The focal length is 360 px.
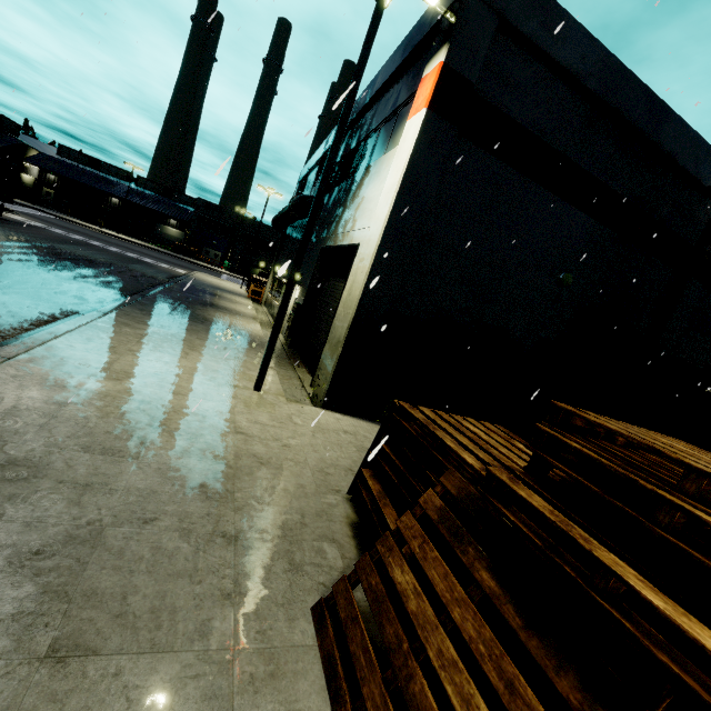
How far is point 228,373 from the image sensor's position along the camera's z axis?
30.3ft

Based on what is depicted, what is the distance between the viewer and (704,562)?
70.3 inches

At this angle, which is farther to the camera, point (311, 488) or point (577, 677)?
point (311, 488)

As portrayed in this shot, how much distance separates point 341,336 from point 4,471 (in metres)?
6.47

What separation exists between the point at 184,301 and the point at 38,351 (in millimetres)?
11170

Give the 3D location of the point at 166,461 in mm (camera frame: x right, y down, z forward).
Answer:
(-2583, 1447, 4848)

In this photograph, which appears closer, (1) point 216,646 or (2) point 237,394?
(1) point 216,646

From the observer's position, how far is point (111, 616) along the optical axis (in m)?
2.77

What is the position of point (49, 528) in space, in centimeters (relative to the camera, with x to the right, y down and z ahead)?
(-284, 160, 330)

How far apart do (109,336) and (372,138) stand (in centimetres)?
1064

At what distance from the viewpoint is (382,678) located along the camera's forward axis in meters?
2.63

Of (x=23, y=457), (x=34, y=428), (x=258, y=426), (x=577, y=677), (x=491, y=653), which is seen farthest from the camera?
(x=258, y=426)

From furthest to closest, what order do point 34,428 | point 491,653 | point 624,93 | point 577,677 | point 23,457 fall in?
point 624,93
point 34,428
point 23,457
point 491,653
point 577,677

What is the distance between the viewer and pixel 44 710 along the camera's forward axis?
2.14 metres

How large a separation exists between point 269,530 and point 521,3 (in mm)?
11734

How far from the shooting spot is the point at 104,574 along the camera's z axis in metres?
3.06

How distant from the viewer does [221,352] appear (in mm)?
10930

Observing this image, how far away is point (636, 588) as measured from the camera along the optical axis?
1.80m

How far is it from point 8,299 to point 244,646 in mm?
11600

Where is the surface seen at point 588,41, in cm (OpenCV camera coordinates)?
(573, -772, 875)

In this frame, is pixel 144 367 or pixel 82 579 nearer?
pixel 82 579

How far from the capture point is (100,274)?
58.5ft

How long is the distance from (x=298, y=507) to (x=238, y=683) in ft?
7.52
